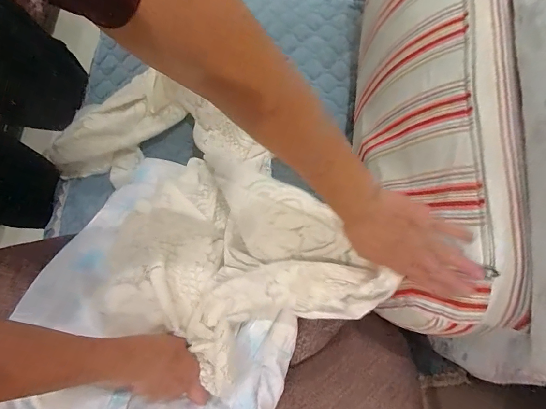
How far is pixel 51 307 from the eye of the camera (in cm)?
43.0

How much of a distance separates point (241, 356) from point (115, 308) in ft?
0.583

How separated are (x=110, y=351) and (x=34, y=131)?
0.682m

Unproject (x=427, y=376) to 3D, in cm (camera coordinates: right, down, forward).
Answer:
(24.2, 27.4, 57.0)

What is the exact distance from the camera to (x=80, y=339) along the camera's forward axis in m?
0.348

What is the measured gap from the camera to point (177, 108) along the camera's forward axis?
2.462 ft

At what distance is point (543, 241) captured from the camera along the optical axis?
382 millimetres

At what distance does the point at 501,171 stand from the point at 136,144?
2.111 feet

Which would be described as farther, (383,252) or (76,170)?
(76,170)

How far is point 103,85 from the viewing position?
2.660 feet

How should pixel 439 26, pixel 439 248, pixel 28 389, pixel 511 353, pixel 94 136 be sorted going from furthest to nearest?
pixel 94 136
pixel 439 26
pixel 511 353
pixel 439 248
pixel 28 389

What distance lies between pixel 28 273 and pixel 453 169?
63.3 cm

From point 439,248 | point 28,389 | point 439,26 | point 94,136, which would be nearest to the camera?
point 28,389

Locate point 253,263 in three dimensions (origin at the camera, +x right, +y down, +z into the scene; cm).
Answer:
(-2.8, 8.2, 48.0)

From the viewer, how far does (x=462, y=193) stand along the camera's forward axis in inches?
17.85

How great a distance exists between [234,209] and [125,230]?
0.176m

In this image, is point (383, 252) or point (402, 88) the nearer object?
point (383, 252)

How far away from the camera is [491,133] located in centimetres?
47.3

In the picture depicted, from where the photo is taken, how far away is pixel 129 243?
0.512 metres

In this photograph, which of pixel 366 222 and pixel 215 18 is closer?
pixel 215 18

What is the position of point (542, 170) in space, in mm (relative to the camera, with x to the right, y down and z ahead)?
(281, -35, 399)

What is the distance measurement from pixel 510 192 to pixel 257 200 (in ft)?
1.029

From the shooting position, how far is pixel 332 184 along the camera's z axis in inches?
13.60
